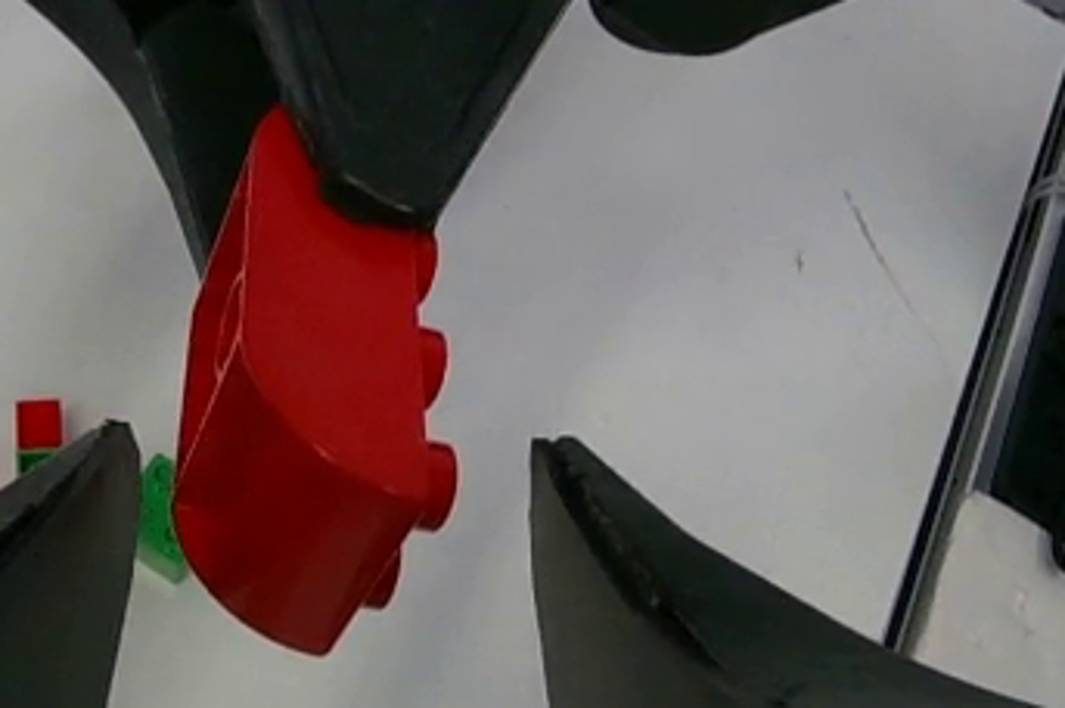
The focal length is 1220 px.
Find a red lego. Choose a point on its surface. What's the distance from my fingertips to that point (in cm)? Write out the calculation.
Where the fingertips would meet: pixel (329, 456), depth ≈ 14.9 cm
Red lego: pixel (308, 473), depth ≈ 11.5 cm
Ahead = object depth − fingertip depth = 11.5 − 14.9 = -3.4 cm
Right of the fingertips ≈ -0.1 cm
Down from the fingertips ≈ -0.2 cm
Distance = √(ahead² + right² + down²) = √((-3.4)² + (-0.1)² + (-0.2)²) = 3.4 cm
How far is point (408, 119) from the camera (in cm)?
13.9
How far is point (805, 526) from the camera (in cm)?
49.7
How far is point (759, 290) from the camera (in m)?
0.55
